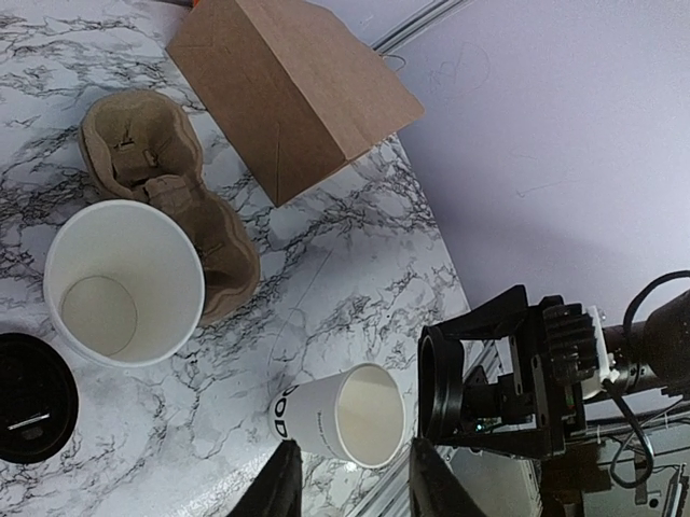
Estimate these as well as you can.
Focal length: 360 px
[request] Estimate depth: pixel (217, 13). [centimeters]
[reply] 31.3 centimeters.
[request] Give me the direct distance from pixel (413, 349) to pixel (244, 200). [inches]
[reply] 12.8 inches.
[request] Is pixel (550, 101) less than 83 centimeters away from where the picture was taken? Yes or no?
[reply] Yes.
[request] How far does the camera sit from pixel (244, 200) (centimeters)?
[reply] 39.0 centimeters.
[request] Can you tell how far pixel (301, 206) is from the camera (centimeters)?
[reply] 45.7 centimeters.
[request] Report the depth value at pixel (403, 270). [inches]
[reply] 22.9 inches.
